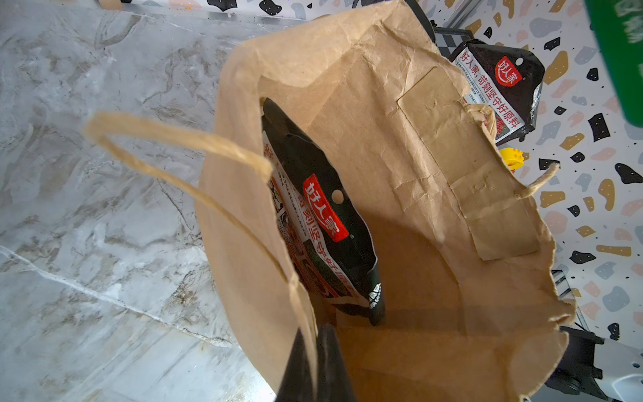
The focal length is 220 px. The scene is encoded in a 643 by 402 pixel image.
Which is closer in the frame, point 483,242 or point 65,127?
point 483,242

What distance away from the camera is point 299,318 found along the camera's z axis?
8.0 centimetres

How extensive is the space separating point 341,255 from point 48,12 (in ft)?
1.800

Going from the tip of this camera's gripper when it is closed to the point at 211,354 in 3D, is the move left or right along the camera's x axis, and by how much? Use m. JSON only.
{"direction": "left", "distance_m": 0.143}

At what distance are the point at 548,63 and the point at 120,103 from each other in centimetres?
90.7

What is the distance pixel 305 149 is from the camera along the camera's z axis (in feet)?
0.472

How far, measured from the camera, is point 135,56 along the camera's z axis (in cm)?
36.3

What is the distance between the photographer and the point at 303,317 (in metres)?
0.079

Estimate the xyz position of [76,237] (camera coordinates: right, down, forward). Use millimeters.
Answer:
(-305, 33, 284)

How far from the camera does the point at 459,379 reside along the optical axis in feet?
0.508

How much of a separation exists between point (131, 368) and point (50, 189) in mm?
236

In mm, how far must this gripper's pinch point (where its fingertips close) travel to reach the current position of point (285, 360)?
27

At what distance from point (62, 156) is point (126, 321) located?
222 mm

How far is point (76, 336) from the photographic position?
10.36 inches

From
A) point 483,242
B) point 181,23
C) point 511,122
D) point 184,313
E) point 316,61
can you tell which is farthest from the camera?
point 181,23

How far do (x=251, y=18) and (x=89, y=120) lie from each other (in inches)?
14.17

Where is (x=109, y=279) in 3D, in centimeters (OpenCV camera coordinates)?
(-26.5, 8.3, 28.5)

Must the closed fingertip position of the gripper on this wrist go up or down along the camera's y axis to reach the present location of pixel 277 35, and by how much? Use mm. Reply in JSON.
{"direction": "up", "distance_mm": 131}

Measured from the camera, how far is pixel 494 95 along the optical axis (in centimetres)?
38.1

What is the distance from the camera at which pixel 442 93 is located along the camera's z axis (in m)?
0.180

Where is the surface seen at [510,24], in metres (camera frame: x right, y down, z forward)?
(0.509, -0.456, 0.595)

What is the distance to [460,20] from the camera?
26.58 inches

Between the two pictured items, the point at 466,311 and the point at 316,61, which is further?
the point at 466,311

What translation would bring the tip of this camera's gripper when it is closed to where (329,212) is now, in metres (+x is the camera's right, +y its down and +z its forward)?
(0.007, -0.048, 0.051)

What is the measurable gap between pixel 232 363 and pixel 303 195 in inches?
11.00

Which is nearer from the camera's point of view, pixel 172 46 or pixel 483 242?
pixel 483 242

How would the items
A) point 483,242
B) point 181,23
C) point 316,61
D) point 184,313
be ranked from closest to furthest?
point 316,61 < point 483,242 < point 184,313 < point 181,23
